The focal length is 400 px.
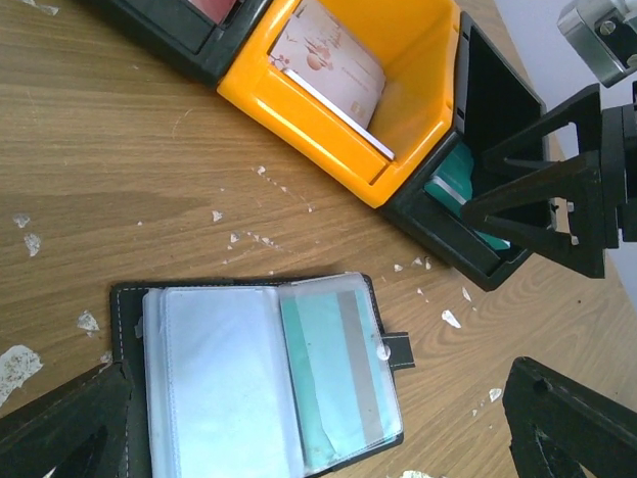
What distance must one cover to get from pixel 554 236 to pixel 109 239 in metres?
0.23

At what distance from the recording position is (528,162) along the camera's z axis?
288 mm

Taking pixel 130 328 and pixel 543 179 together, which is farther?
pixel 543 179

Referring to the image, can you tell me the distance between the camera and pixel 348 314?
0.759ft

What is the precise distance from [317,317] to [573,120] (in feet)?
0.67

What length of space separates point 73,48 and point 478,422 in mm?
344

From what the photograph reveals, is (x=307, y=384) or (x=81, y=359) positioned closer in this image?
(x=81, y=359)

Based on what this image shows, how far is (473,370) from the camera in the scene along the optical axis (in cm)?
30.8

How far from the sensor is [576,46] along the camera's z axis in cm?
18.9

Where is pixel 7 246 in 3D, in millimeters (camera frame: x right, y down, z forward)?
(-124, 3, 156)

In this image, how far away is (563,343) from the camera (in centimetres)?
41.0

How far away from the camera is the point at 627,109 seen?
212 millimetres

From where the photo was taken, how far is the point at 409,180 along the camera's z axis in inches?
9.84

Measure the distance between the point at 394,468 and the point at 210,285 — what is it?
0.15 m

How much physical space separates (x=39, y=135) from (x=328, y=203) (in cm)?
16.3

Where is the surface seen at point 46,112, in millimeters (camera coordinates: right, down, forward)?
(-124, -58, 180)

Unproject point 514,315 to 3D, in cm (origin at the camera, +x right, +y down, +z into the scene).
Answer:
(18.1, 7.0, 36.9)

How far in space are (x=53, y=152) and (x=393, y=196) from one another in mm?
183

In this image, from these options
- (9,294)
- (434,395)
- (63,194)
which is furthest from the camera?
(434,395)

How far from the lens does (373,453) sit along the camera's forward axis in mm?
223

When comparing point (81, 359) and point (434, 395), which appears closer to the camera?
point (81, 359)

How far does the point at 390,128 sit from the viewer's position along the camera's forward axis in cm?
28.1

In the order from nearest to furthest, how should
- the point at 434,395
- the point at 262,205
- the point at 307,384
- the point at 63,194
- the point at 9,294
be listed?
the point at 9,294, the point at 63,194, the point at 307,384, the point at 262,205, the point at 434,395
